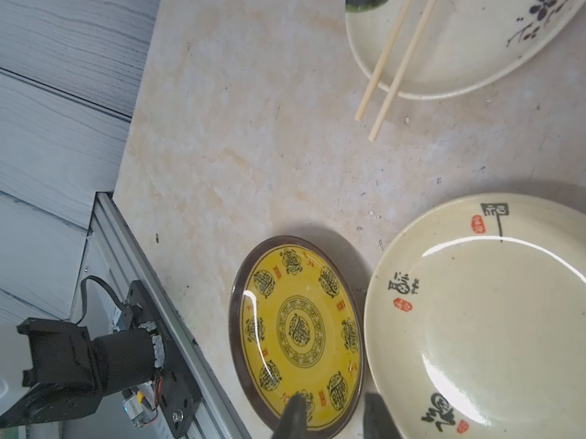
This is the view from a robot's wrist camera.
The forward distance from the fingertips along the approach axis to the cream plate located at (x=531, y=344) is 2.4 inches.
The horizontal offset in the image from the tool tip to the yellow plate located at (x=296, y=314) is 1.4 inches to the left.
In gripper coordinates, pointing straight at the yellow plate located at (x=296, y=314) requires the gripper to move down.
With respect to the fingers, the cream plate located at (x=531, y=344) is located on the right.
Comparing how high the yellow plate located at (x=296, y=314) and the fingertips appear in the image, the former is higher.
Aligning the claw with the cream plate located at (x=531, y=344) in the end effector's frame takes 4.0 inches to the right and 1.7 inches down.
